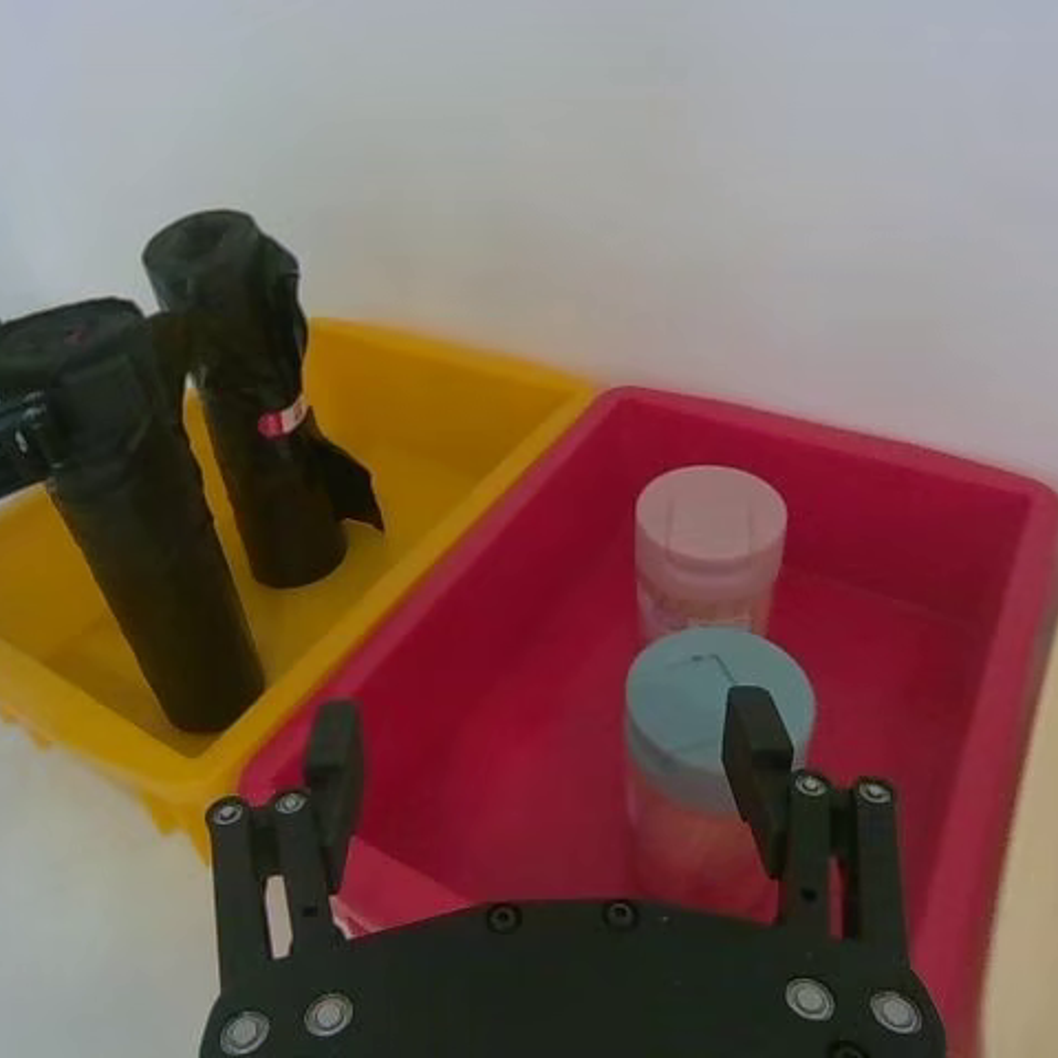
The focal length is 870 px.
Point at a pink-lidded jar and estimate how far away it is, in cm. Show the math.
Location: (713, 523)
Endpoints: (635, 553), (781, 553)
Span in pixels = 781 - 635 = 146 px
Physical span ≈ 4.7 cm
Distance from the camera = focal length * physical span / span in pixels = 870 * 4.7 / 146 = 28.0 cm
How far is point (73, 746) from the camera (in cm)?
25.6
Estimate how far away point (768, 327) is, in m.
0.346
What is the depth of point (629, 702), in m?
0.232
